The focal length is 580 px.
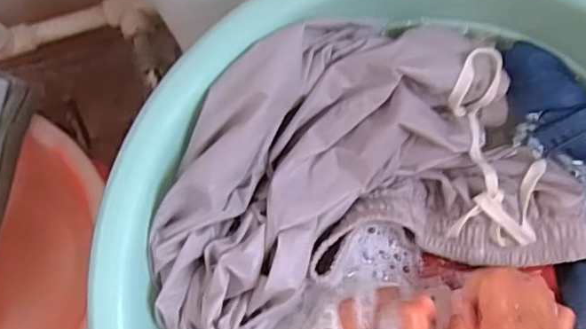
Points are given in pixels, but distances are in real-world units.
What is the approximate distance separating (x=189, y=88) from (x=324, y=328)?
190 mm

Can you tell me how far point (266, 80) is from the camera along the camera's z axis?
0.385 metres

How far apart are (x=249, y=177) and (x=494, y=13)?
22.4cm

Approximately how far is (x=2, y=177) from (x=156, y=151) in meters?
0.354

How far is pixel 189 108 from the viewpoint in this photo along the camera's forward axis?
1.359 feet

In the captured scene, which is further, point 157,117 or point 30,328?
point 30,328

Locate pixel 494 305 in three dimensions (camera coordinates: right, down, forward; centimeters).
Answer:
(13.2, 9.2, 36.4)

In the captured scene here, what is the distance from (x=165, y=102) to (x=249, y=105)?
0.060 meters

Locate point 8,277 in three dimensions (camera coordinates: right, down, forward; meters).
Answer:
(-0.354, 0.143, 0.779)

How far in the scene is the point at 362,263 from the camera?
442mm

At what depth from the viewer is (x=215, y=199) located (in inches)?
15.84

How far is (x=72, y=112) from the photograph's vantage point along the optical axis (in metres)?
1.009

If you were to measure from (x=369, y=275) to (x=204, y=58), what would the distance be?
0.200 meters

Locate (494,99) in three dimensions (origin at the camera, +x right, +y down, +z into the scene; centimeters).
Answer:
(15.8, -5.1, 43.9)

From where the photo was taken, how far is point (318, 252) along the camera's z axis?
416mm

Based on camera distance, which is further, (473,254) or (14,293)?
(14,293)

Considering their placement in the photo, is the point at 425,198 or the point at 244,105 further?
the point at 425,198

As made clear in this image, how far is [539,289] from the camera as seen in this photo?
1.285ft

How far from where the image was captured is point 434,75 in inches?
16.07

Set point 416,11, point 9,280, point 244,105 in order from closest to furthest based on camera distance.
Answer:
point 244,105
point 416,11
point 9,280

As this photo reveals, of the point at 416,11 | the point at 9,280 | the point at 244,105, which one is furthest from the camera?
the point at 9,280

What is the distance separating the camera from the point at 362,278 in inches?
17.21

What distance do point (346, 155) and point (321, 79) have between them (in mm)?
58
